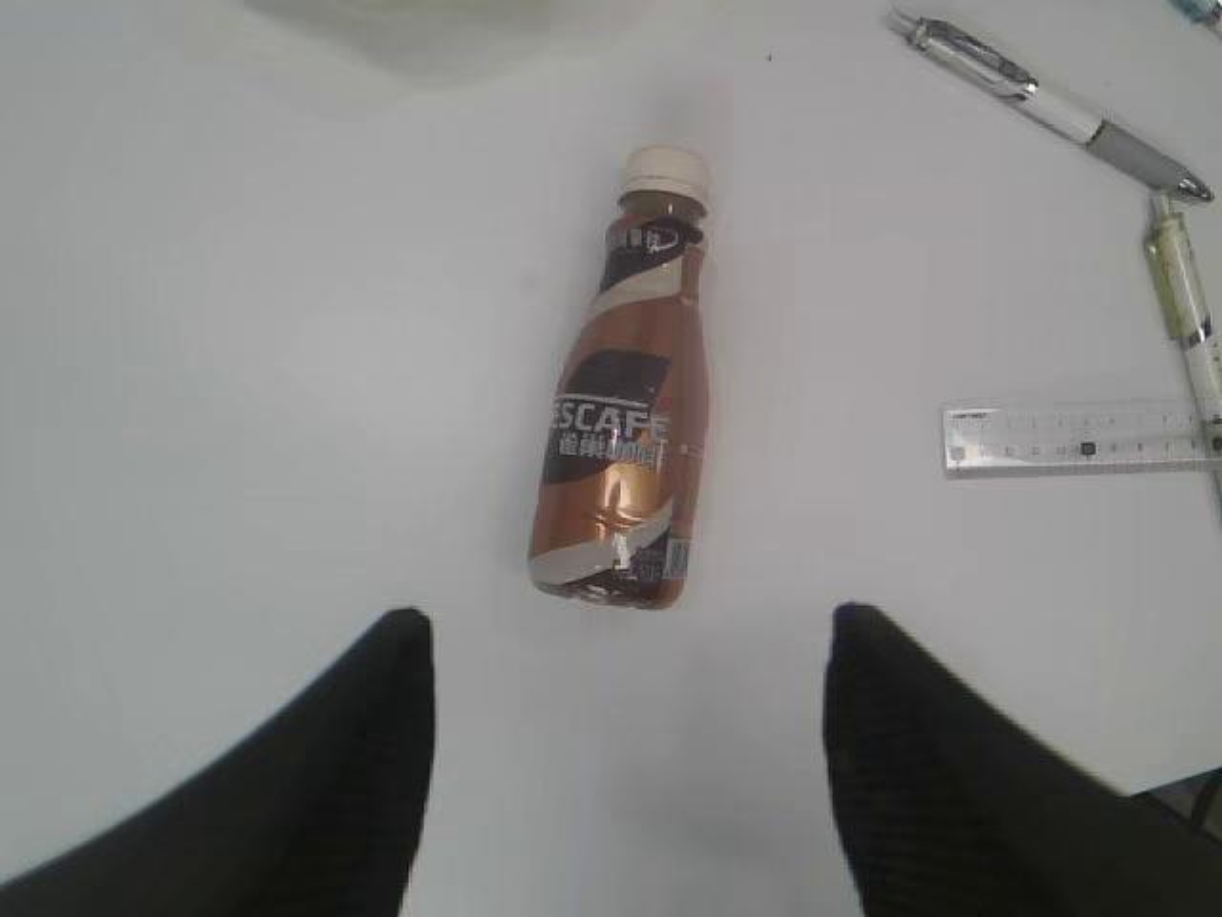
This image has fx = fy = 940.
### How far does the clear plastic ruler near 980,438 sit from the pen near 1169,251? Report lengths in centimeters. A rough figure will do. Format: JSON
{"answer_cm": 10}

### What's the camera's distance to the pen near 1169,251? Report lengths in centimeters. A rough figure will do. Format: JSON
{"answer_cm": 38}

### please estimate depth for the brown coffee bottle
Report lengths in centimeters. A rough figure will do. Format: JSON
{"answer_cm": 31}

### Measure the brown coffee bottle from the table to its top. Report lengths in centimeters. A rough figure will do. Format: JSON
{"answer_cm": 6}

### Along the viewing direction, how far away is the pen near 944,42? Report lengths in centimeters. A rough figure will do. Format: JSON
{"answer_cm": 38}

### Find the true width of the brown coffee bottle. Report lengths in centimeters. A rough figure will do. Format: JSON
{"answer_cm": 5}

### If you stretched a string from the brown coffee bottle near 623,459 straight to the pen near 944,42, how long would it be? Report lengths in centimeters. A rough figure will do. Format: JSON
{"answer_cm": 22}

